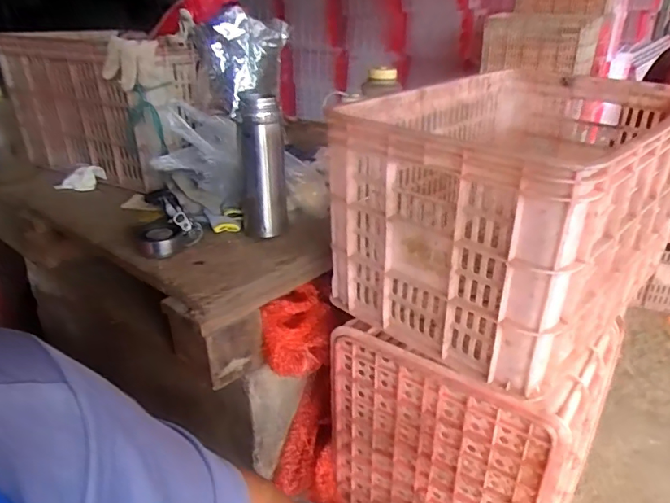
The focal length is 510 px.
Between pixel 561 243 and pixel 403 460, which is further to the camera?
pixel 403 460

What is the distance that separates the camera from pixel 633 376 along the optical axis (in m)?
1.386

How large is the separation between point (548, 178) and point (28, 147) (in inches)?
46.06

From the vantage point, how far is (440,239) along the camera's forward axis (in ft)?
1.906

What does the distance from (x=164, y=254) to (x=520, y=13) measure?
2246 mm

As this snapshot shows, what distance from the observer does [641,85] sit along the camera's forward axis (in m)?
0.812

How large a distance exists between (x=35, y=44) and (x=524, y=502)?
1.165 meters

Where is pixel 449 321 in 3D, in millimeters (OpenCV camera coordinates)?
(139, 86, 616)

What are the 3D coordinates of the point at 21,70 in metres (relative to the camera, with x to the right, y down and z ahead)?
(-0.640, -0.369, 1.082)

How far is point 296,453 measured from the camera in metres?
0.864

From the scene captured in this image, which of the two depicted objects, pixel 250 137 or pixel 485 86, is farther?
pixel 485 86

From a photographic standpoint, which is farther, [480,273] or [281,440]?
[281,440]

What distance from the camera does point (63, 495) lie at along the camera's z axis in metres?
0.220

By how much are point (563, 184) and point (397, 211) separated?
198 millimetres

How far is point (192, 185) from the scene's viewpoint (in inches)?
35.21

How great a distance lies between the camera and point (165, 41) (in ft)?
3.046

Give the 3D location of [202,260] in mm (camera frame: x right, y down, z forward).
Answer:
(-203, 14, 793)

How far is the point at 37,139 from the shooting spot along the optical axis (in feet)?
3.857

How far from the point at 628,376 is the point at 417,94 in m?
1.107

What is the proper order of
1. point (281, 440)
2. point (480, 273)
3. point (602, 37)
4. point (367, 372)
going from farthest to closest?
point (602, 37) > point (281, 440) > point (367, 372) > point (480, 273)

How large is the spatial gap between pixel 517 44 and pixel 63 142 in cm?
195.9

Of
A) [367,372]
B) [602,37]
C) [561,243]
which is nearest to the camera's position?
[561,243]

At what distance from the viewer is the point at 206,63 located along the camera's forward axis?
98.2 centimetres
